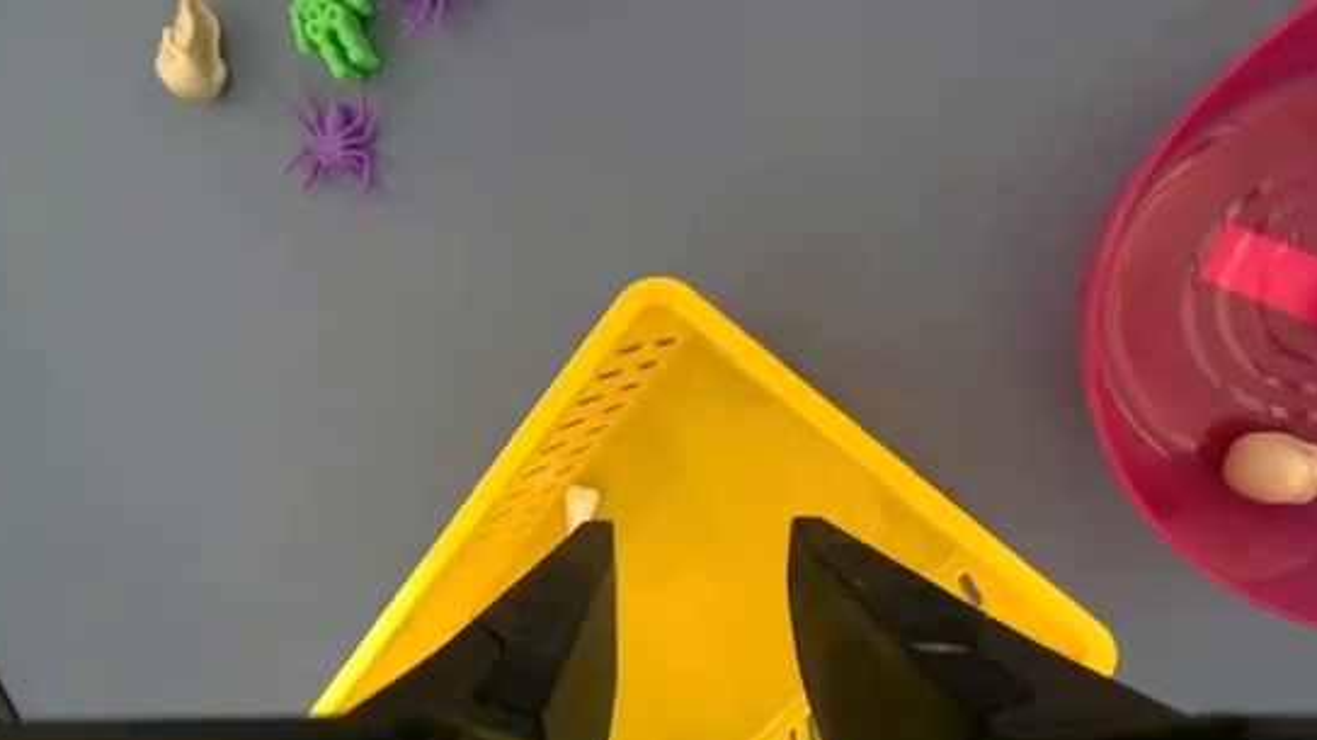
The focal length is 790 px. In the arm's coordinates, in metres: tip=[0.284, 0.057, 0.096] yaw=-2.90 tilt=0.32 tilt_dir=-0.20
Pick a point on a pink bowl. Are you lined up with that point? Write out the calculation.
Pink bowl: at (1165, 289)
Going straight down, the gripper lands at: (779, 426)
Gap right in the picture ≈ 0.081 m
Gap up in the picture ≈ 0.036 m
Picture right, in the arm's axes = (cos(yaw), sin(yaw)) = (cos(-2.90), sin(-2.90)) = (-0.971, -0.239)
Picture up, in the arm's axes = (-sin(yaw), cos(yaw)) = (0.239, -0.971)
Move = gap right × picture right + gap up × picture up = 0.081 × (-0.971, -0.239) + 0.036 × (0.239, -0.971) = (-0.070, -0.054) m
Target = tip + move = (0.284, 0.057) + (-0.070, -0.054) = (0.214, 0.003) m
Length of the move = √((-0.070)² + (-0.054)²) = 0.088 m
Lined up (within 0.02 m)? 0.088 ≥ 0.02, so no
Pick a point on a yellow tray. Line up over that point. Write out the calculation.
Yellow tray: at (687, 486)
Going straight down, the gripper lands at: (779, 426)
Gap right in the picture ≈ -0.023 m
Gap up in the picture ≈ -0.017 m
Picture right, in the arm's axes = (cos(yaw), sin(yaw)) = (cos(-2.90), sin(-2.90)) = (-0.971, -0.239)
Picture up, in the arm's axes = (-sin(yaw), cos(yaw)) = (0.239, -0.971)
Move = gap right × picture right + gap up × picture up = -0.023 × (-0.971, -0.239) + (-0.017) × (0.239, -0.971) = (0.018, 0.022) m
Target = tip + move = (0.284, 0.057) + (0.018, 0.022) = (0.302, 0.079) m
Length of the move = √(0.018² + 0.022²) = 0.028 m
Already lined up (within 0.02 m)? 0.028 ≥ 0.02, so no
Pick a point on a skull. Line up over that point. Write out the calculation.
Skull: at (1274, 467)
Going straight down, the gripper lands at: (779, 426)
Gap right in the picture ≈ 0.103 m
Gap up in the picture ≈ 0.000 m
Picture right, in the arm's axes = (cos(yaw), sin(yaw)) = (cos(-2.90), sin(-2.90)) = (-0.971, -0.239)
Picture up, in the arm's axes = (-sin(yaw), cos(yaw)) = (0.239, -0.971)
Move = gap right × picture right + gap up × picture up = 0.103 × (-0.971, -0.239) + 0.000 × (0.239, -0.971) = (-0.100, -0.025) m
Target = tip + move = (0.284, 0.057) + (-0.100, -0.025) = (0.184, 0.032) m
Length of the move = √((-0.100)² + (-0.025)²) = 0.103 m
Already lined up (within 0.02 m)? 0.103 ≥ 0.02, so no
